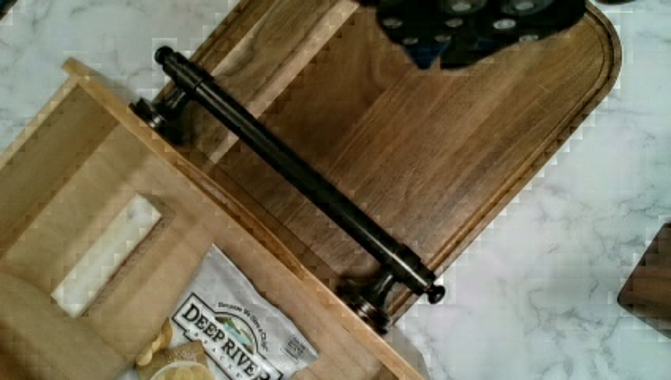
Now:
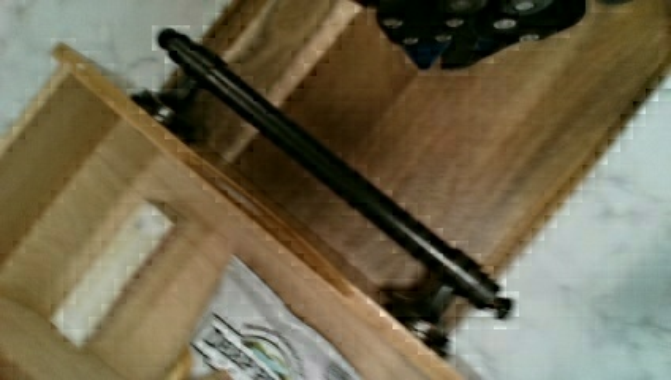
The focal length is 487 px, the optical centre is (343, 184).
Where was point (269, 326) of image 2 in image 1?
[240, 305]
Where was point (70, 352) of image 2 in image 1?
[67, 324]
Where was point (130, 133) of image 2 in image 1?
[128, 136]
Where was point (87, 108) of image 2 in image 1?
[91, 111]
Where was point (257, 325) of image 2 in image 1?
[229, 304]
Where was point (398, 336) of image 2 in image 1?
[342, 314]
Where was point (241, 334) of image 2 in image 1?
[214, 311]
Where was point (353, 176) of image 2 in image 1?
[317, 178]
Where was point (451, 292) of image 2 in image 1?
[392, 278]
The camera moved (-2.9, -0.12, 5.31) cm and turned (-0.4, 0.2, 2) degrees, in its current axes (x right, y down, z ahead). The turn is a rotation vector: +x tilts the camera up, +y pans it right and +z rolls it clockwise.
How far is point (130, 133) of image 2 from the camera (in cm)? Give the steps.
Match in image 1: (128, 136)
Lens distortion: small
Without the rotation = (128, 136) rotated by (0.4, -0.2, -2) degrees = (124, 140)
Shift in y = 140 - 133 = 7 px, too small to triangulate
Estimated depth ~ 40.7 cm
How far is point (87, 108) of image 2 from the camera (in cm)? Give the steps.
Match in image 1: (91, 111)
Lens distortion: small
Without the rotation = (91, 111) rotated by (0.4, -0.2, -2) degrees = (86, 116)
Shift in y = 116 - 108 = 8 px, too small to triangulate
Estimated depth ~ 36.7 cm
